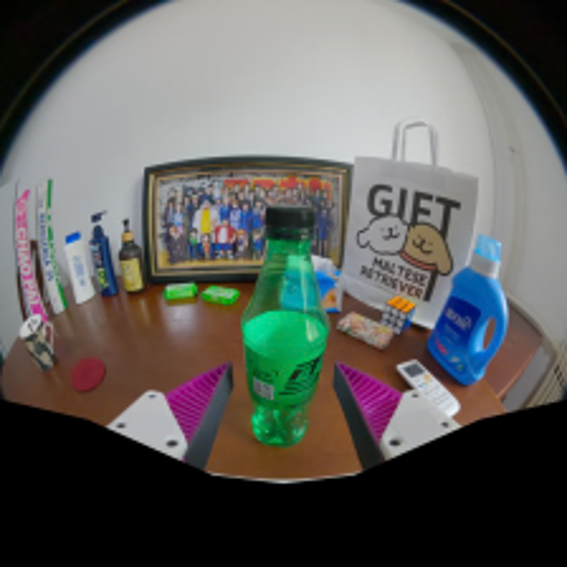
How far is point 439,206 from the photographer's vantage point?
13.23 inches

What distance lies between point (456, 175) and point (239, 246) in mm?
562

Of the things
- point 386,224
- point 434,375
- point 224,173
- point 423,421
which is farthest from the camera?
point 224,173

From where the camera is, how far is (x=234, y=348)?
367 millimetres

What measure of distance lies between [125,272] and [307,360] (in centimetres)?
56.9

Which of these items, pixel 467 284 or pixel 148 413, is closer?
pixel 148 413

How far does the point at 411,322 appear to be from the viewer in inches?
17.07

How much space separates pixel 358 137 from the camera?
0.594 metres

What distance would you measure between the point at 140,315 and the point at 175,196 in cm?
33.9

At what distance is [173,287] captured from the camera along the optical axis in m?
0.520

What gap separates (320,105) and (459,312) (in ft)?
2.286

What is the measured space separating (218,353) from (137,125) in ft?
2.447

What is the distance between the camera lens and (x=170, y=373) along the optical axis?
294mm

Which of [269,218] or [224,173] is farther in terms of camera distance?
[224,173]

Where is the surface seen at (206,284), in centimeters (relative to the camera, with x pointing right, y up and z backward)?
(-21.7, -0.6, -59.5)

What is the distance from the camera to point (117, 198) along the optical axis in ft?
1.776

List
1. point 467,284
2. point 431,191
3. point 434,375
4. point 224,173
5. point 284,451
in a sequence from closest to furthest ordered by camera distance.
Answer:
point 284,451 < point 467,284 < point 434,375 < point 431,191 < point 224,173

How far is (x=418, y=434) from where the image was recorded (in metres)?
0.060

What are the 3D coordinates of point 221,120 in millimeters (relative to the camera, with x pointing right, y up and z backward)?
(-189, 493, -516)

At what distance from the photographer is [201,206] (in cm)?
55.7

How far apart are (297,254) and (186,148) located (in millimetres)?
642

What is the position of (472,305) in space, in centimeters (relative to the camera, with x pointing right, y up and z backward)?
(29.6, -3.5, -24.9)

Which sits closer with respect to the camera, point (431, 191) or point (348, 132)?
point (431, 191)
